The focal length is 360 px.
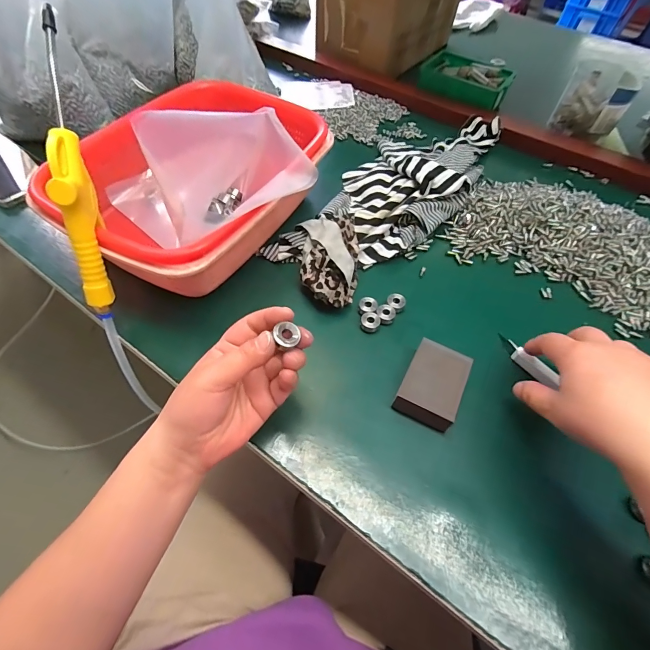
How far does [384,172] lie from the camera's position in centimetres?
48.5

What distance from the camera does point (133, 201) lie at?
0.42 meters

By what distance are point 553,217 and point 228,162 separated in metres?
0.40

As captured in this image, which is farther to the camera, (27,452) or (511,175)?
(27,452)

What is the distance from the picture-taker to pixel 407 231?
1.438ft

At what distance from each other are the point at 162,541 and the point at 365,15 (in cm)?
80.5

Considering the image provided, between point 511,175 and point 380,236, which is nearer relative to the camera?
point 380,236

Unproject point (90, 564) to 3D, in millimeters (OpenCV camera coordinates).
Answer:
(-153, 156, 237)

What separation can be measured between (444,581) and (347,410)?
14.2 cm

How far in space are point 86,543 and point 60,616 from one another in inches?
1.65

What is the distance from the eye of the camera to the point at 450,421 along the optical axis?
0.30 m

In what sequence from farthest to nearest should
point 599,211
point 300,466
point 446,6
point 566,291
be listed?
point 446,6, point 599,211, point 566,291, point 300,466

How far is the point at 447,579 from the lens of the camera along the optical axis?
0.846 feet

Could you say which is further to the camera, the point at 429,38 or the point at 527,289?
the point at 429,38

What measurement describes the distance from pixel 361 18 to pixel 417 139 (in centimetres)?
25.6

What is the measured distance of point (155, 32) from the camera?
1.636 ft

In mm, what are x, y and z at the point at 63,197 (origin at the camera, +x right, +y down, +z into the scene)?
(-193, -94, 269)

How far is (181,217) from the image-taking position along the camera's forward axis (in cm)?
42.3

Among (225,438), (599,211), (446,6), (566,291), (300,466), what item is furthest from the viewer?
(446,6)

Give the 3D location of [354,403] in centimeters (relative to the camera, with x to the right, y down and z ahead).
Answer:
(2.7, 7.2, 33.5)

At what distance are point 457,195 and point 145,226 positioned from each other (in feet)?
1.24

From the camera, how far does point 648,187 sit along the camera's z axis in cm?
52.1

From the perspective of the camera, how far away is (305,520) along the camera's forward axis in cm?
68.3
